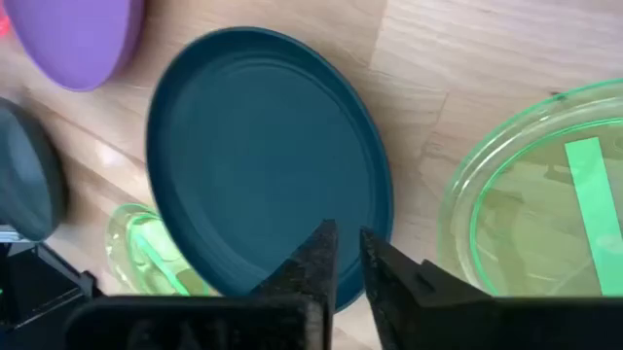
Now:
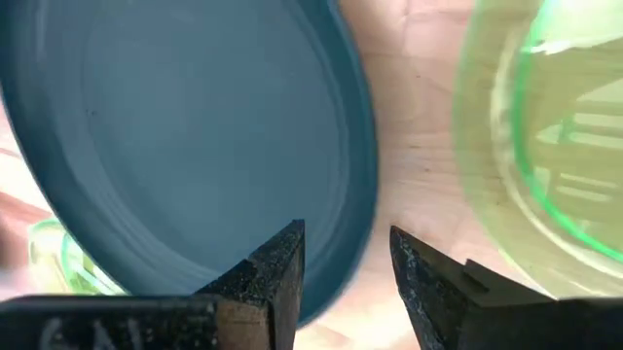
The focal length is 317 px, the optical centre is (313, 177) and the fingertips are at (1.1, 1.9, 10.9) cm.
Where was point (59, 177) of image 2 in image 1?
[166, 188]
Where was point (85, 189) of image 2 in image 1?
[179, 198]
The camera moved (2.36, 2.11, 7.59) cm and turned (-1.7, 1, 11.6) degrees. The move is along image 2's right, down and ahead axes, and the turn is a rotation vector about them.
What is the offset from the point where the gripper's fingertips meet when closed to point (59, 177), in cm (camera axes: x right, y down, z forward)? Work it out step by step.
Match in image 1: (166, 188)
Lens distortion: small
With the camera's turn undone = (166, 188) rotated by (1.7, -1, -11.6) degrees = (164, 209)
Shift in x = 164 - 59 = 105 px
Pixels from centre = 164 - 313 = -149 px
Depth = (focal length * move right - pixels from centre * move ahead) / shift = (317 * 2.36 - (-149) * 7.59) / 105 = (748.12 - (-1130.91)) / 105 = 1879.03 / 105 = 17.9 cm
Right of the camera ~ -14.5 cm
Down from the camera ~ 0.0 cm
Offset = (right, down, depth) - fingertips = (-14.5, 0.0, 17.9) - (1.1, 1.9, 10.9) = (-15.6, -1.9, 7.0) cm
Between the fingers? no
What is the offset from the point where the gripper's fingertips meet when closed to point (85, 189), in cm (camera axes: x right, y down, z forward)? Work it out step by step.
Match in image 1: (179, 198)
Lens distortion: small
With the camera's turn undone = (179, 198) rotated by (1.7, -1, -11.6) degrees = (179, 216)
Shift in x = 179 - 85 = 94 px
Pixels from centre = 179 - 313 = -134 px
Depth = (focal length * move right - pixels from centre * move ahead) / shift = (317 * 2.36 - (-134) * 7.59) / 94 = (748.12 - (-1017.06)) / 94 = 1765.18 / 94 = 18.8 cm
Right of the camera ~ -13.7 cm
Down from the camera ~ 0.7 cm
Offset = (right, down, depth) - fingertips = (-13.7, 0.7, 18.8) - (1.1, 1.9, 10.9) = (-14.8, -1.2, 7.9) cm
Between the fingers? no
